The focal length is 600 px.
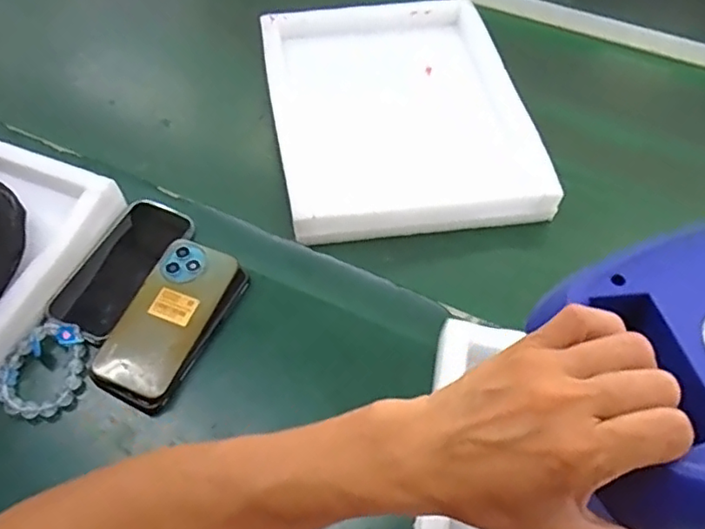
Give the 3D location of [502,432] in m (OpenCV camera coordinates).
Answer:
(0.066, 0.074, 0.268)

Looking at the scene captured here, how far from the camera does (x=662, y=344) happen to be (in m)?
0.305

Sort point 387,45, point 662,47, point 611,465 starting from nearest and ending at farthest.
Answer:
point 611,465, point 387,45, point 662,47

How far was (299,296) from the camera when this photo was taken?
57.4 cm

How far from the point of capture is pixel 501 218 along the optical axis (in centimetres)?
65.8

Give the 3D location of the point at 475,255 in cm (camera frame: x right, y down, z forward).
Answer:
(13.3, -1.0, 66.4)

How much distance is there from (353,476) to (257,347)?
284mm

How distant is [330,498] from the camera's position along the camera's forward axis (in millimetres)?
289

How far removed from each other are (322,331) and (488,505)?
0.308m

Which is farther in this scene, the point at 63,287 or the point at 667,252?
the point at 63,287

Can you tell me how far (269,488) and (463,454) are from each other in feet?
0.308

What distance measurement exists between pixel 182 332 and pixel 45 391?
12.9 cm

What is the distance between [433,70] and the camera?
2.586 feet

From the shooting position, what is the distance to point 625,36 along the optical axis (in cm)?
90.7

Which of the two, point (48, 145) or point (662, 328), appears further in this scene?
point (48, 145)

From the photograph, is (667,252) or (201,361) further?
(201,361)

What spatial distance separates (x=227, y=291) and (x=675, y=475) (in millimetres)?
406

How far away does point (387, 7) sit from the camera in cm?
82.2

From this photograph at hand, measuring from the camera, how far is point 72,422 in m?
0.509

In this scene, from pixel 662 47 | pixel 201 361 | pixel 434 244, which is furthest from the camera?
pixel 662 47

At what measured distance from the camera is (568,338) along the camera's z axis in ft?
0.950

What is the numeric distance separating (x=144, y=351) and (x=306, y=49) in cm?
45.6

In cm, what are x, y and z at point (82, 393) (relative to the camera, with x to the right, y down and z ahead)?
(-24.2, 11.5, 51.8)
